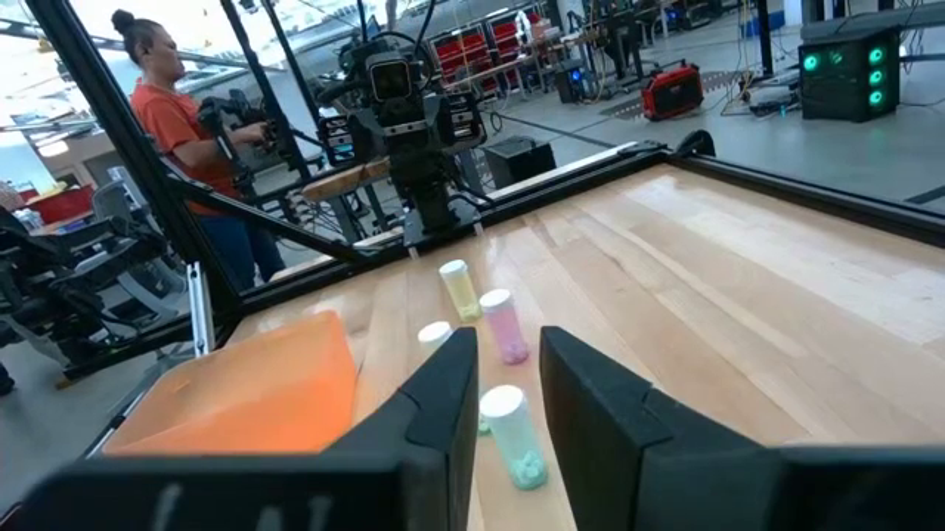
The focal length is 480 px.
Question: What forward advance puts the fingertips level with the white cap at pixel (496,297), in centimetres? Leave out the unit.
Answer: 26.6

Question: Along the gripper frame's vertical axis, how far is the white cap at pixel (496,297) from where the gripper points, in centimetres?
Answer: down 11.1

